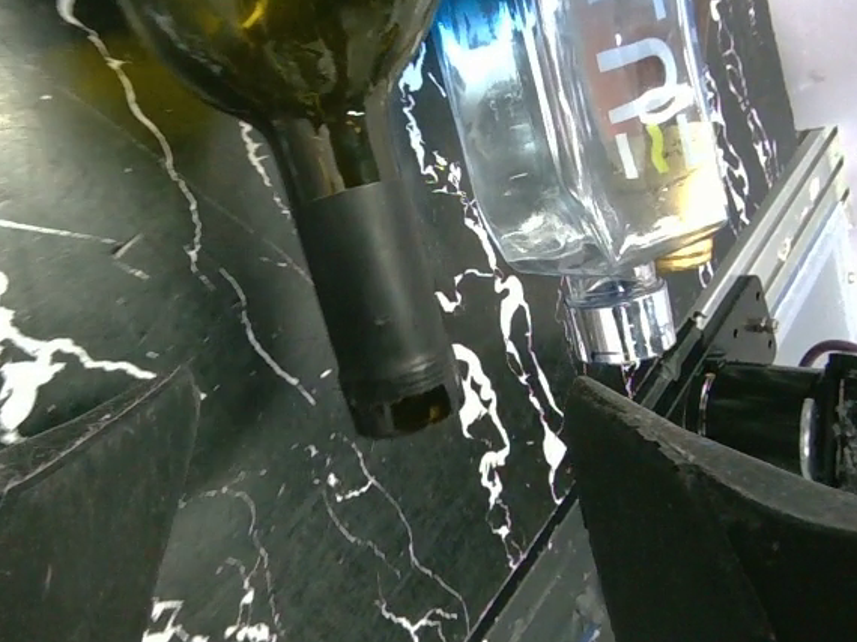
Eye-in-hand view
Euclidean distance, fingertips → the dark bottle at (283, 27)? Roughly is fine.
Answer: Close to 8 centimeters.
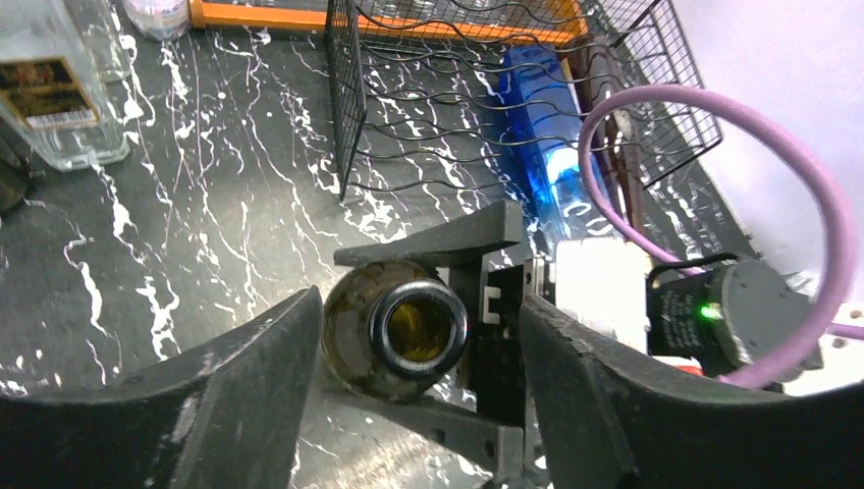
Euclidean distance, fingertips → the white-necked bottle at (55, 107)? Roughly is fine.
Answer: Close to 32 centimeters.
